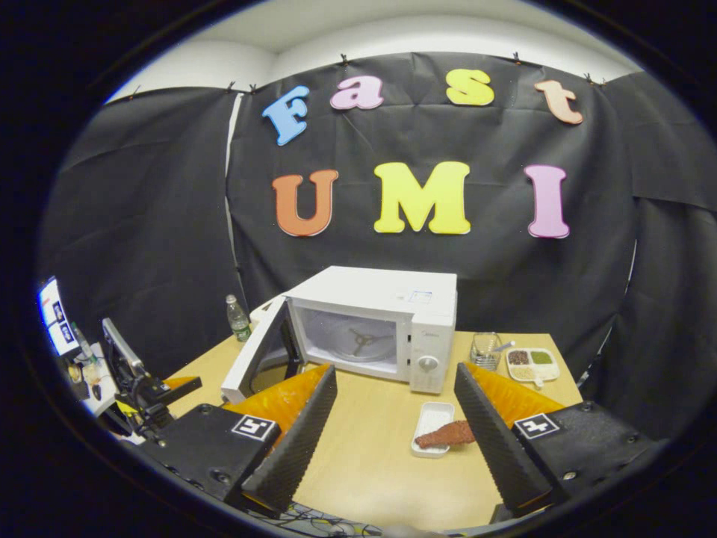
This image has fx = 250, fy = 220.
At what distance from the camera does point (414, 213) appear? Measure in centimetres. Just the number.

85.5

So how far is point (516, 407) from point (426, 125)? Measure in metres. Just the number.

0.979

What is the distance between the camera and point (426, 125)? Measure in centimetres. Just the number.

74.2

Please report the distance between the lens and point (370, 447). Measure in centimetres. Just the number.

35.4

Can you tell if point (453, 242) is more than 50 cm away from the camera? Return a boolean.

true

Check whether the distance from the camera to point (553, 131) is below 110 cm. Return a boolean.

true

